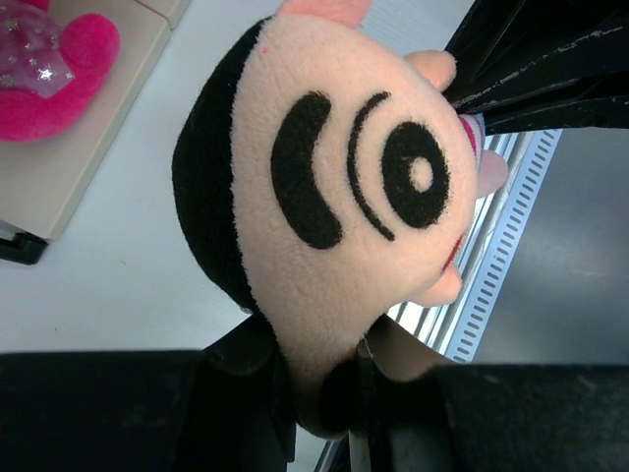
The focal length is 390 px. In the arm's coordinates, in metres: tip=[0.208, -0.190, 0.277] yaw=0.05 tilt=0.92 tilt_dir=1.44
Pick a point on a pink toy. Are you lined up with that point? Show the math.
Pink toy: at (55, 68)
Spot straight below the gripper: (321, 286)
Error right in the image ≈ -0.165 m
Error up in the image ≈ 0.148 m
Image right, in the arm's axes = (cos(yaw), sin(yaw)) = (cos(0.05), sin(0.05)) = (0.999, 0.050)
Image up, in the arm's axes = (-sin(yaw), cos(yaw)) = (-0.050, 0.999)
Move = error right · image right + error up · image up = -0.165 · (0.999, 0.050) + 0.148 · (-0.050, 0.999) = (-0.172, 0.140) m
Target = tip + move = (0.208, -0.190) + (-0.172, 0.140) = (0.036, -0.050) m
Length of the move = √((-0.172)² + 0.140²) = 0.222 m
Lined up (within 0.02 m)? 0.222 ≥ 0.02, so no
